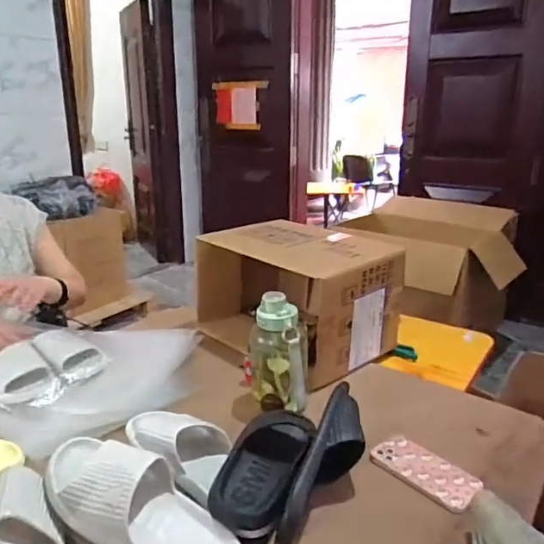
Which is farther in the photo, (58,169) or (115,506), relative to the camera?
(58,169)

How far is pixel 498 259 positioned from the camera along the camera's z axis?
1999 mm

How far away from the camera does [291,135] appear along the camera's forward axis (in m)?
2.837

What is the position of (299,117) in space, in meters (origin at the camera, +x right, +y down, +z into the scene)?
(0.150, -0.839, 2.807)

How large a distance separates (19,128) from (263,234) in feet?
6.149

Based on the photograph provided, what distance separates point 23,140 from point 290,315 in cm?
214.3

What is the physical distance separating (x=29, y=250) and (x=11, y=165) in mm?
1401

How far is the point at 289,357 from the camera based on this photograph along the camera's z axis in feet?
2.854

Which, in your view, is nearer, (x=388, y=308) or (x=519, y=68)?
(x=388, y=308)

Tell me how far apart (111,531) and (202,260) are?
634 mm

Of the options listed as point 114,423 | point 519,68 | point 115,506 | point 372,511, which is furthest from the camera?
point 519,68

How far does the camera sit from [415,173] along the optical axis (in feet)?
8.290

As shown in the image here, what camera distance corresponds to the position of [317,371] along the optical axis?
38.09 inches

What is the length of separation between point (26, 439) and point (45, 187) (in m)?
1.810

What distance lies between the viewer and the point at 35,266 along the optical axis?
4.266 feet

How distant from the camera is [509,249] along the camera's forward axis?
201.2cm

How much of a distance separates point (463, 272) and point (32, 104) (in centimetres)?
209.3

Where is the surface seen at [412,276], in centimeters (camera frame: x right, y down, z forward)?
(53.1, 1.6, 194.9)

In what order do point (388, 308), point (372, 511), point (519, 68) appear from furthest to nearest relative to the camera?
point (519, 68), point (388, 308), point (372, 511)

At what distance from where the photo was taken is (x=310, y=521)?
707 millimetres

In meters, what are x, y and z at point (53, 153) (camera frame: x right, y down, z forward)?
(-1.067, -0.577, 2.518)

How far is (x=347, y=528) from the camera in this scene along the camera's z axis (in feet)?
2.276

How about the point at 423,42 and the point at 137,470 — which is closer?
the point at 137,470
